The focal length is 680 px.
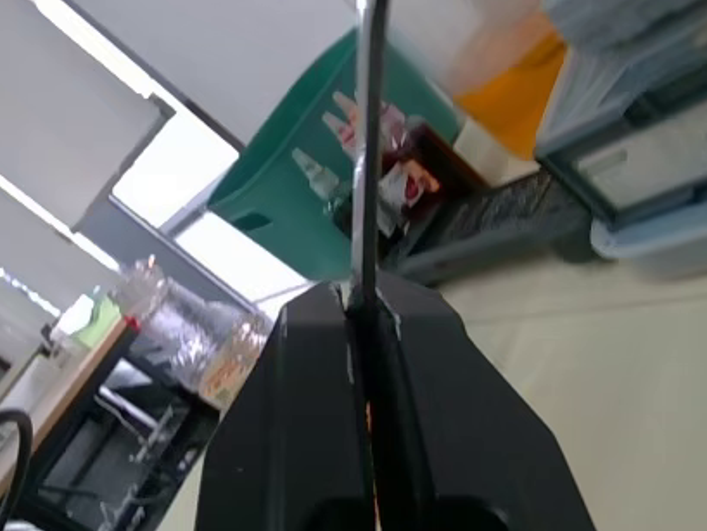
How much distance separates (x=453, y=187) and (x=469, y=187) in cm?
1.3

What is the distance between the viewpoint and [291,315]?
80 millimetres

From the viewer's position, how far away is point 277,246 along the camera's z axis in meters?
0.687

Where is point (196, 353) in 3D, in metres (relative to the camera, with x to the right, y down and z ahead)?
(-0.104, 0.058, 0.437)

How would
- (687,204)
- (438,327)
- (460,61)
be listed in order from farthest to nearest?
(460,61)
(687,204)
(438,327)

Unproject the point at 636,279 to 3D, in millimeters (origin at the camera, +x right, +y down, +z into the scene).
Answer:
(150, 7, 376)

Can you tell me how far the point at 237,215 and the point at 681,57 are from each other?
0.449 m

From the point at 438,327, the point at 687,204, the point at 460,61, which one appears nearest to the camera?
the point at 438,327

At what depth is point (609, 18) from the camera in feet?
1.095

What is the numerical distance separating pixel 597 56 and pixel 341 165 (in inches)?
11.05

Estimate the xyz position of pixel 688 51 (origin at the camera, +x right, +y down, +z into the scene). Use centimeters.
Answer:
(13.8, -8.9, 29.1)

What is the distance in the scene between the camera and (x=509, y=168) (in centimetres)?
57.8

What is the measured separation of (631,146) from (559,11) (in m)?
0.078

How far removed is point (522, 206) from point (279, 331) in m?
0.399

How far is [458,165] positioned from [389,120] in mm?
66

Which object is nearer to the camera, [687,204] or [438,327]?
[438,327]

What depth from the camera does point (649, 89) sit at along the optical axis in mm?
300

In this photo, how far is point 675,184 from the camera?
32.8 centimetres

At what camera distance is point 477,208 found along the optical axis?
50.9 cm

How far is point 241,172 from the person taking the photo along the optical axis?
0.734 meters

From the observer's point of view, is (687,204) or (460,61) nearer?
(687,204)

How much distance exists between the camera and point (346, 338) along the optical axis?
0.250ft
